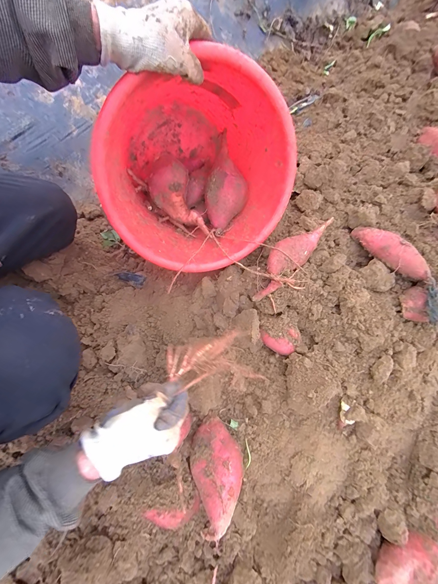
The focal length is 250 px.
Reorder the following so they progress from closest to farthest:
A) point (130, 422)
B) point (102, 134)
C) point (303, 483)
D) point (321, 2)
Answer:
point (130, 422)
point (102, 134)
point (303, 483)
point (321, 2)

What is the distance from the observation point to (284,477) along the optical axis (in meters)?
0.483

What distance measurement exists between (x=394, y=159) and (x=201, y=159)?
1.706 feet

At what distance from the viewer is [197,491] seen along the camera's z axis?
41.5 centimetres

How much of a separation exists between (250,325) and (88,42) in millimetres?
447

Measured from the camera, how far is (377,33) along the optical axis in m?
0.969

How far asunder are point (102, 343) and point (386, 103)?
99.8cm

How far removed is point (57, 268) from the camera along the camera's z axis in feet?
1.779

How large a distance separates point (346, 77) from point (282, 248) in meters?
0.824

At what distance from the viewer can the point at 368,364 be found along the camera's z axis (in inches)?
18.86

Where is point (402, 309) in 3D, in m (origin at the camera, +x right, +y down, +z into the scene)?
(0.360, 0.035, 0.489)

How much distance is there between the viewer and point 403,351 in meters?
0.484

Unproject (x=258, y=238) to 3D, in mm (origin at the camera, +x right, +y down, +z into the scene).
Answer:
(80, -109, 509)

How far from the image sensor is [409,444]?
1.777 ft

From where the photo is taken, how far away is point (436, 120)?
703 mm

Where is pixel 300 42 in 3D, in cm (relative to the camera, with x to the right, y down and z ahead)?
(31.6, -97.5, 97.2)

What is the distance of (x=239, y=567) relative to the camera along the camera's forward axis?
380mm

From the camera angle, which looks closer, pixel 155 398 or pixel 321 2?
pixel 155 398

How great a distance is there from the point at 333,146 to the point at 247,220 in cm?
35.1

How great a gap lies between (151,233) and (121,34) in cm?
30.0

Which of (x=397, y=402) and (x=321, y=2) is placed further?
(x=321, y=2)

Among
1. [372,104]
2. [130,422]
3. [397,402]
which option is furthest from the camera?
[372,104]

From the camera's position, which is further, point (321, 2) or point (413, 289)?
point (321, 2)
